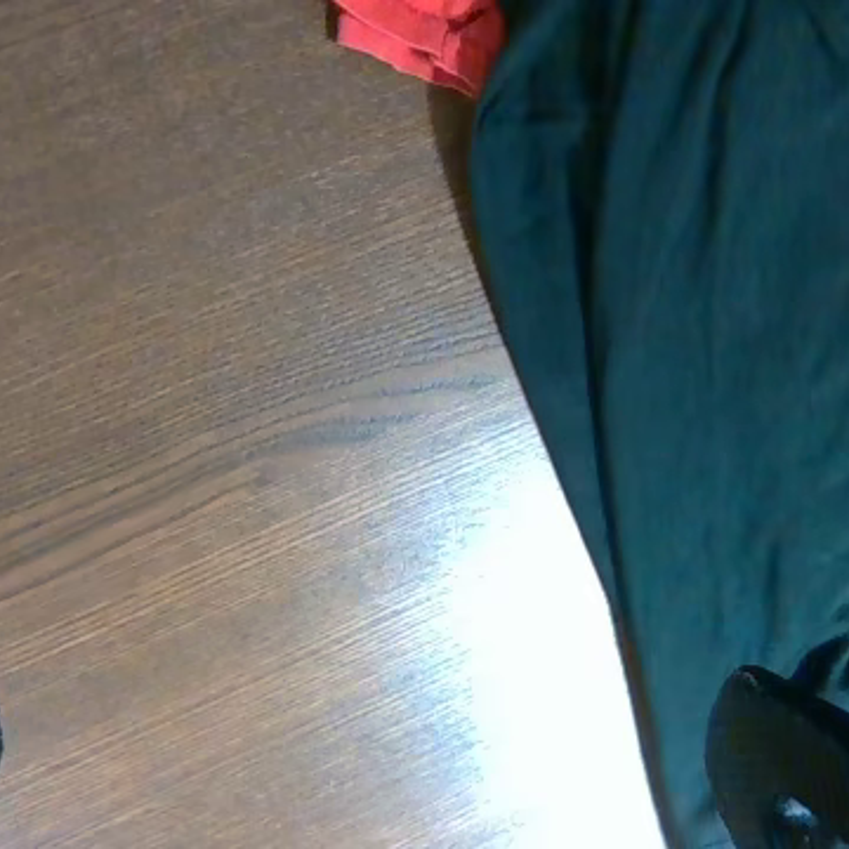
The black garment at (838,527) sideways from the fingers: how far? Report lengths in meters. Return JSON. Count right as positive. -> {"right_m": 0.214}
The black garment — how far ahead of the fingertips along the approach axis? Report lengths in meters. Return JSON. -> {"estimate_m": 0.217}
